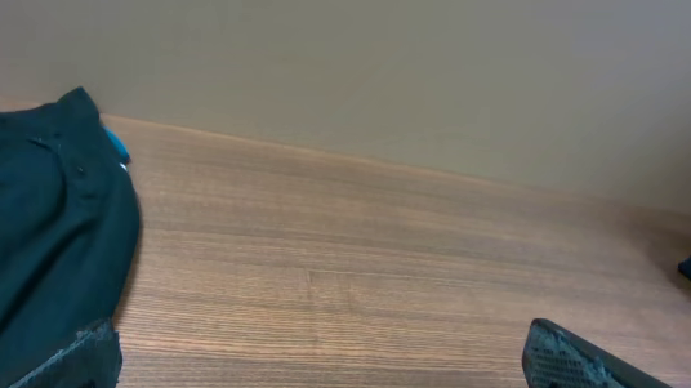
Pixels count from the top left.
Input: Given the spot at pixel (218, 369) and the spot at pixel (371, 233), return the one closer to the camera.
Output: the spot at pixel (218, 369)
Input: Can you tell me which is farther away, the spot at pixel (154, 8) or the spot at pixel (625, 240)?
Output: the spot at pixel (625, 240)
Input: Please give distance of the spot at pixel (616, 321) from the spot at pixel (625, 240).
Output: around 9.8 inches
Input: Compare the depth of the spot at pixel (616, 321) and the spot at pixel (23, 244). Which is farther?
Output: the spot at pixel (616, 321)
Input: Please report the distance between the lens and the spot at pixel (186, 364).
Output: around 10.7 inches
